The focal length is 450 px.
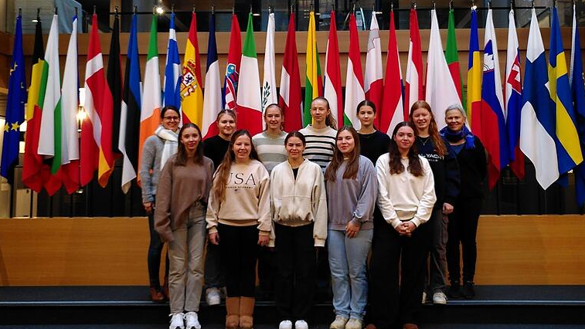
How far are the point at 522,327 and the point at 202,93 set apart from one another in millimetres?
3590

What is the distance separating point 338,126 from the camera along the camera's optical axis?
441 centimetres

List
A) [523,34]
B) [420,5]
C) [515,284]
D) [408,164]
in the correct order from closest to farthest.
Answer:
[408,164] → [515,284] → [523,34] → [420,5]

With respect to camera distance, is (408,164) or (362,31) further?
(362,31)

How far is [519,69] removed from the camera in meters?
4.23

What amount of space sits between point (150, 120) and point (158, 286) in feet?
5.06

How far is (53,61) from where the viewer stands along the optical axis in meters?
4.42

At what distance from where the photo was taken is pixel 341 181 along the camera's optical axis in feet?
10.3

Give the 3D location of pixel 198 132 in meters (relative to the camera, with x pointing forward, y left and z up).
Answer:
(3.25, 0.69, 0.23)

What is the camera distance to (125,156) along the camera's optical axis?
4.12 meters

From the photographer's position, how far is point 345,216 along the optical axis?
313 cm

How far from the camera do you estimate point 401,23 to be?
5970 mm

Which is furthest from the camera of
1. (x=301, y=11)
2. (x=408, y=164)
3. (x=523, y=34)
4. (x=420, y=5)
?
(x=420, y=5)

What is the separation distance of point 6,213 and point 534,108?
561cm

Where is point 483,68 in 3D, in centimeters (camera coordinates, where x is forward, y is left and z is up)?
(429, -184, 93)

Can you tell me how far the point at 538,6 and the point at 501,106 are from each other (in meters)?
1.96

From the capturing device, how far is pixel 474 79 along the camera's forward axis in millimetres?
4293

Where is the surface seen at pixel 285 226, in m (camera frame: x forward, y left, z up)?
(3.17, 0.05, -0.44)

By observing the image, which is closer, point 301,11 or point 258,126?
point 258,126

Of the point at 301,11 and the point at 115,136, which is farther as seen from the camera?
the point at 301,11

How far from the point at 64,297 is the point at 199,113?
6.59 feet

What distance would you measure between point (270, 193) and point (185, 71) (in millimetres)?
1886

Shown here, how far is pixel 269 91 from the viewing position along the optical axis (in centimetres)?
439
